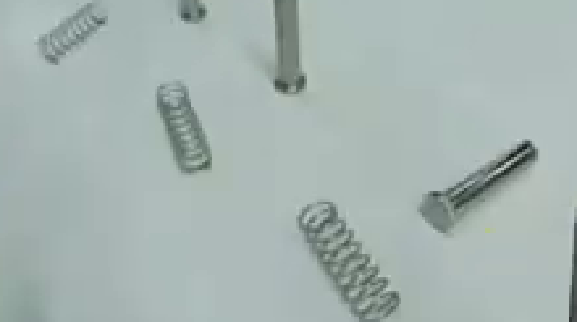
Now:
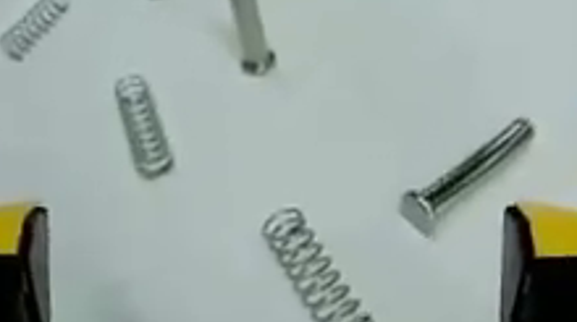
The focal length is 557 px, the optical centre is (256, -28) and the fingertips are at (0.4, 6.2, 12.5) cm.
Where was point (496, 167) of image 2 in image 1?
[505, 180]
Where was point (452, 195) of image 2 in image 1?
[471, 198]
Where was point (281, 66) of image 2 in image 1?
[311, 88]
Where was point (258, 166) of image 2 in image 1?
[291, 166]
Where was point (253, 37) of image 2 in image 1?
[290, 59]
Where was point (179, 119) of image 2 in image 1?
[216, 124]
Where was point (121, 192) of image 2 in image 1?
[162, 183]
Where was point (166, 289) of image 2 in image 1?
[206, 267]
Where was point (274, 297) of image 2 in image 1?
[307, 278]
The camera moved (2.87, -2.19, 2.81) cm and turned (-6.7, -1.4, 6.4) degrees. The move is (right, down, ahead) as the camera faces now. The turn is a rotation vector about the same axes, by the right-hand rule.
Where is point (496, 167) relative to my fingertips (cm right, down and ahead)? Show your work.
Match in image 1: (505, 180)
Lens distortion: significant, but it mostly cancels in the depth
Corrected for the turn = (505, 180) rotated by (6.7, 1.4, -6.4) degrees = (531, 82)
Disparity in y = 82 − 167 = -85 px
Pixels from centre = 82 − (-28) = 110 px
Depth = (focal length × move down − pixels from centre × move ahead) / disparity = (557 × (-2.19) − 110 × 2.81) / (-85) = (-1219.83 − 309.1) / (-85) = -1528.93 / (-85) = 18.0 cm
Right of the camera ≈ 8.7 cm
Down from the camera ≈ 7.1 cm
Offset = (right, down, depth) − fingertips = (8.7, 7.1, 18.0) − (0.4, 6.2, 12.5) = (8.3, 0.9, 5.5) cm
Between the fingers? no
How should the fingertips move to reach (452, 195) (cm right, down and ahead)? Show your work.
Match in image 1: (471, 198)
Lens distortion: significant, but it mostly cancels in the depth
Corrected for the turn = (471, 198) rotated by (6.7, 1.4, -6.4) degrees = (498, 102)
Disparity in y = 102 − 195 = -93 px
Pixels from centre = 102 − (-28) = 130 px
Depth = (focal length × move down − pixels from centre × move ahead) / disparity = (557 × (-2.19) − 130 × 2.81) / (-93) = (-1219.83 − 365.3) / (-93) = -1585.13 / (-93) = 17.0 cm
Right of the camera ≈ 6.6 cm
Down from the camera ≈ 7.6 cm
Offset = (right, down, depth) − fingertips = (6.6, 7.6, 17.0) − (0.4, 6.2, 12.5) = (6.2, 1.4, 4.5) cm
Between the fingers? no
